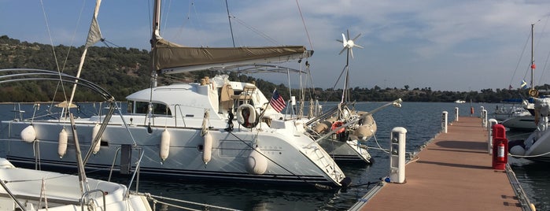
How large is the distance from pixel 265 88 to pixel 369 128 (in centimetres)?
444

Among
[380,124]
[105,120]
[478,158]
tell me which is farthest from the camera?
[380,124]

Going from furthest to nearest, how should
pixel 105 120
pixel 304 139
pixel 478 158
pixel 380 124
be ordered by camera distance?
pixel 380 124, pixel 478 158, pixel 304 139, pixel 105 120

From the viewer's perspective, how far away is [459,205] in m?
8.18

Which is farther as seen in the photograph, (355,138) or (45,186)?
(355,138)

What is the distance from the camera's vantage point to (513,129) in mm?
34344

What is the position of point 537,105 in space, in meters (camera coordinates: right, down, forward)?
(8.78, 0.01, 15.90)

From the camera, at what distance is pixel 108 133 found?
1236cm

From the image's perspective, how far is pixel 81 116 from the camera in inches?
1430

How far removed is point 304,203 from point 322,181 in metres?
0.98

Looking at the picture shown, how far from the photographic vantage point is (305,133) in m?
12.7

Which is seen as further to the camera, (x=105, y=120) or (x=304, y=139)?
(x=304, y=139)

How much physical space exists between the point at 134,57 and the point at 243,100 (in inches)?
1225

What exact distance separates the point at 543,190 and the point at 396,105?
4.60 m

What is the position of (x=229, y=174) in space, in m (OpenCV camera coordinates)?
(-1.13, 1.71, 11.81)

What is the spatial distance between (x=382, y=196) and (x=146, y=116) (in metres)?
6.78

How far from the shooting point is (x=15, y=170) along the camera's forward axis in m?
7.26

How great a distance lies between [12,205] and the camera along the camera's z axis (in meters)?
6.39

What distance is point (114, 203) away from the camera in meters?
5.83

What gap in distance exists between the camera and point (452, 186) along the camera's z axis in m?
9.91

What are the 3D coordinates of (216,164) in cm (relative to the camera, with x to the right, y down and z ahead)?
(-144, 147, 1179)

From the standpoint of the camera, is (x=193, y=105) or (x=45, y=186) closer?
(x=45, y=186)

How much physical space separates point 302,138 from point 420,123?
102 ft
